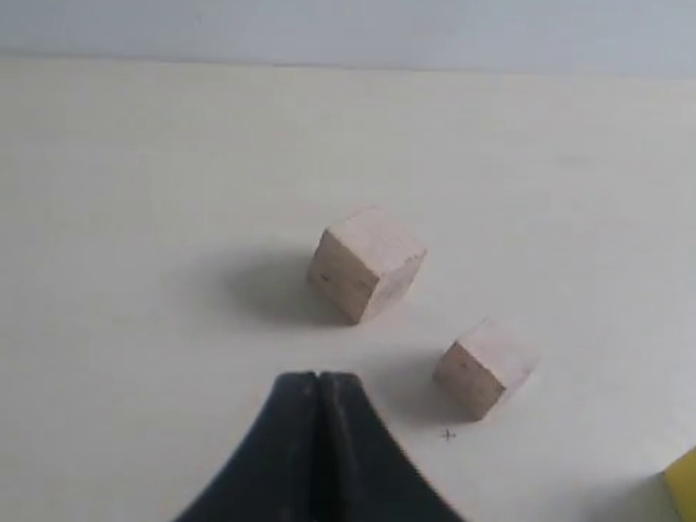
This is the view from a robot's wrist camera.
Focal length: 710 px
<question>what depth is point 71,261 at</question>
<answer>~0.429 m</answer>
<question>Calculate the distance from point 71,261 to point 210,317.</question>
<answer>~0.093 m</answer>
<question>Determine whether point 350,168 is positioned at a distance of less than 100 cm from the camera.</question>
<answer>yes</answer>
